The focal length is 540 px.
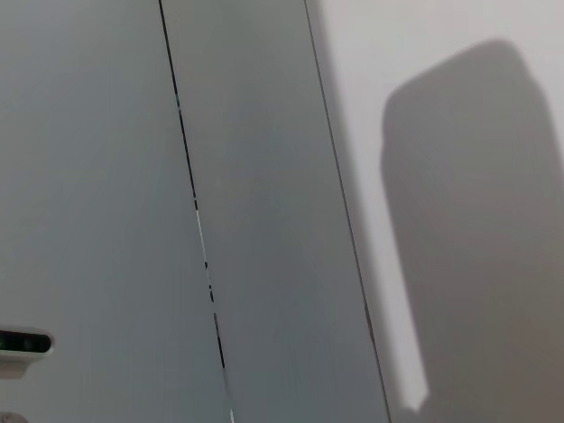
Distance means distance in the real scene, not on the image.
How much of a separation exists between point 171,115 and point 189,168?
10.7cm

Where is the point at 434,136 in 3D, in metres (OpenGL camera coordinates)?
(0.170, 0.084, -0.611)

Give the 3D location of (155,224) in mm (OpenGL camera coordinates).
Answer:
(-232, -23, -1007)

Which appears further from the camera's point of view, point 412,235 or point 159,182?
point 159,182

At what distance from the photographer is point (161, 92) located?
3.483 feet

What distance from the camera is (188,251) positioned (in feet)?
3.383

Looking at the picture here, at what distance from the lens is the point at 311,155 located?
0.778m

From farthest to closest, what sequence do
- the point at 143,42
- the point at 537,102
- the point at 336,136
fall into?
1. the point at 143,42
2. the point at 336,136
3. the point at 537,102

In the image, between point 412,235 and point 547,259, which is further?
point 412,235

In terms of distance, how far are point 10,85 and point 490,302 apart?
2.663ft

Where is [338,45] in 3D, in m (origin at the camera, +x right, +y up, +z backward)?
(0.074, 0.217, -0.718)

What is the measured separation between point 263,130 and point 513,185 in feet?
1.396

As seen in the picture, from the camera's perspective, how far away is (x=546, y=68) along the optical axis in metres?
0.509

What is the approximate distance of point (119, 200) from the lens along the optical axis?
3.213ft

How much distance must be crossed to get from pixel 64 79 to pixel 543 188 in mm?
799

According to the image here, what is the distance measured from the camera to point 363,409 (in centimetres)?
74.2

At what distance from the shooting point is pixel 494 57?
0.547 meters

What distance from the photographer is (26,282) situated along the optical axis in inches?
34.60

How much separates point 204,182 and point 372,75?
0.450m

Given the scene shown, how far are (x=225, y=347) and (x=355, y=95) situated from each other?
551 mm

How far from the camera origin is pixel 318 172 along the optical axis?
30.34 inches

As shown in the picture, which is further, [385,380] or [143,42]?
[143,42]

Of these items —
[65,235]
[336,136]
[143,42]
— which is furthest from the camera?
[143,42]
